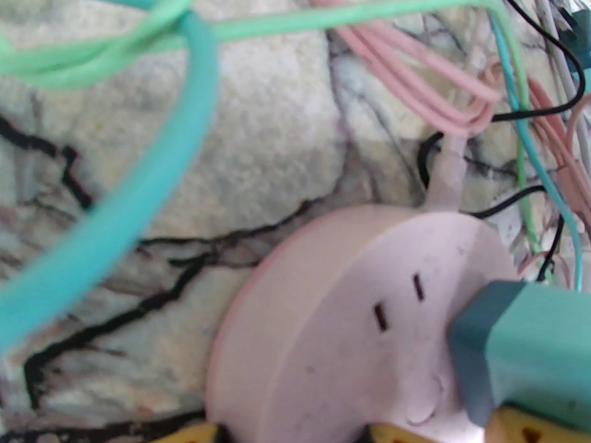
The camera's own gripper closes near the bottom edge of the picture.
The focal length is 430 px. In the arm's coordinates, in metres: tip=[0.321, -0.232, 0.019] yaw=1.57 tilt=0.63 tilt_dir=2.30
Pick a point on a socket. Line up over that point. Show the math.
Socket: pixel (329, 343)
Spot straight below the gripper: (272, 428)
Offset right in the picture ≈ 0.006 m
Offset up in the picture ≈ 0.025 m
Picture right, in the arm's axes = (cos(yaw), sin(yaw)) = (cos(1.57), sin(1.57)) = (0.001, 1.000)
Picture up, in the arm's axes = (-sin(yaw), cos(yaw)) = (-1.000, 0.001)
Move = offset right * picture right + offset up * picture up = 0.006 * (0.001, 1.000) + 0.025 * (-1.000, 0.001) = (-0.025, 0.006) m
Target = tip + move = (0.321, -0.232) + (-0.025, 0.006) = (0.296, -0.226) m
Distance to move = sqrt((-0.025)^2 + 0.006^2) = 0.026 m
Lined up to begin with (within 0.02 m)? 0.026 >= 0.02, so no
